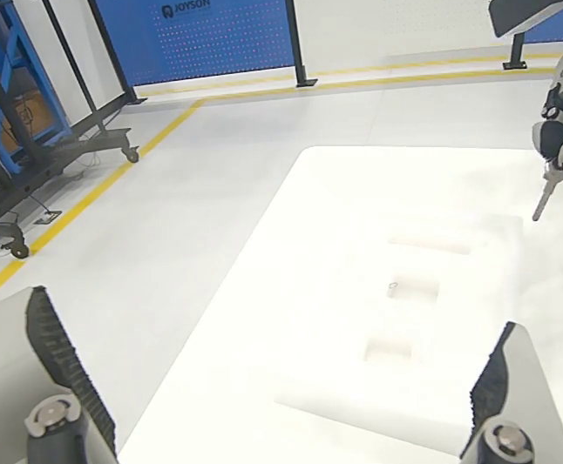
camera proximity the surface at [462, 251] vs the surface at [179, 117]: the surface at [462, 251]
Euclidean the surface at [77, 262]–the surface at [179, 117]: 1.75 metres
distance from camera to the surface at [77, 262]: 1.80 metres
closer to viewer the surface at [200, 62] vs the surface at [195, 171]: the surface at [195, 171]
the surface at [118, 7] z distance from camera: 3.36 metres
